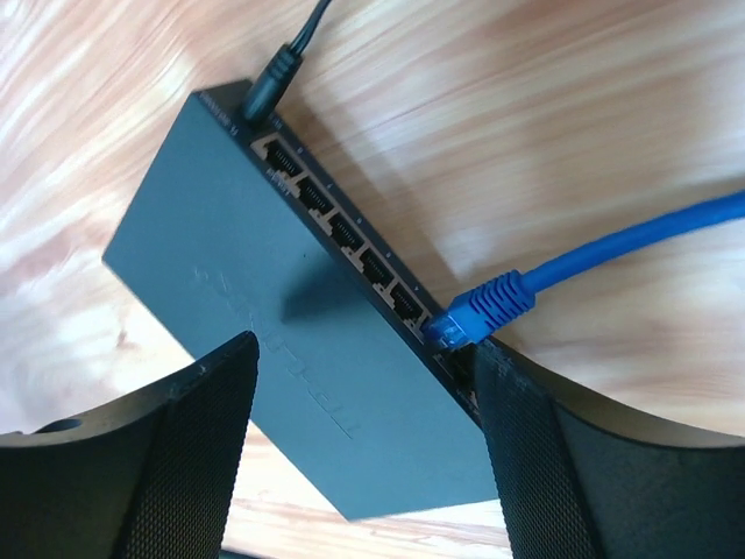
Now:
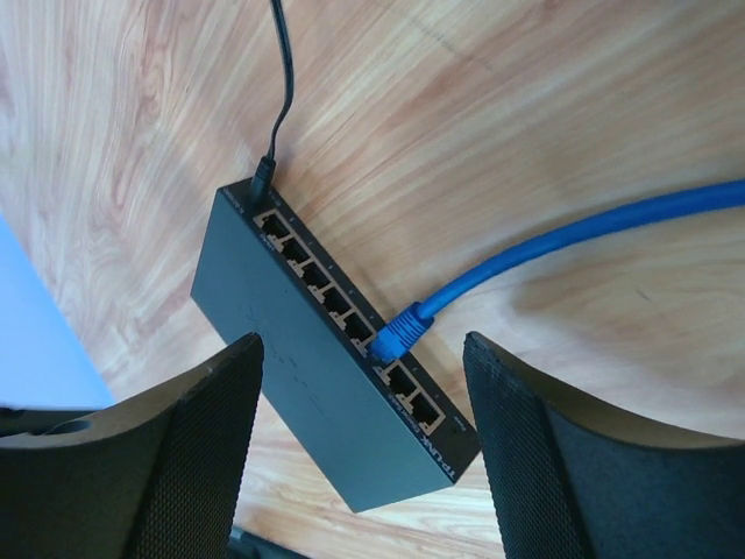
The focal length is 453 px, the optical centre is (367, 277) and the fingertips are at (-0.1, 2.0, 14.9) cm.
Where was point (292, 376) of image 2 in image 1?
[286, 368]
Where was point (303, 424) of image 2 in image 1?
[285, 421]
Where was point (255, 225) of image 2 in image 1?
[255, 154]
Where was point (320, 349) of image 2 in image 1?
[347, 334]
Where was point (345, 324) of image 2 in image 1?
[393, 300]
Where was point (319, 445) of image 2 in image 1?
[307, 445]
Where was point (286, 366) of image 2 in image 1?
[279, 355]
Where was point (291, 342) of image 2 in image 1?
[292, 324]
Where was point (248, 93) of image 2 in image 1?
out of view
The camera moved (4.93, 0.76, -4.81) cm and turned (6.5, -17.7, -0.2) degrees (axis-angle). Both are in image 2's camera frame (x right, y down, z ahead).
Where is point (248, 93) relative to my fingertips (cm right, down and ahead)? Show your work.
Same point in image 1: out of view, so can't triangulate
Estimated depth ≈ 19.5 cm
Right of the camera = (x − centre x) × depth ÷ focal length = (248 − 367) × 19.5 ÷ 453 = -5.1 cm
Down from the camera = (y − centre y) × depth ÷ focal length = (93 − 277) × 19.5 ÷ 453 = -7.9 cm
From the fingertips = (right, down, depth) − fingertips = (-5.1, -7.9, 19.5) − (-0.1, 2.0, 14.9) = (-5.0, -9.9, 4.6) cm
Would the fingertips close on that exact spot? no
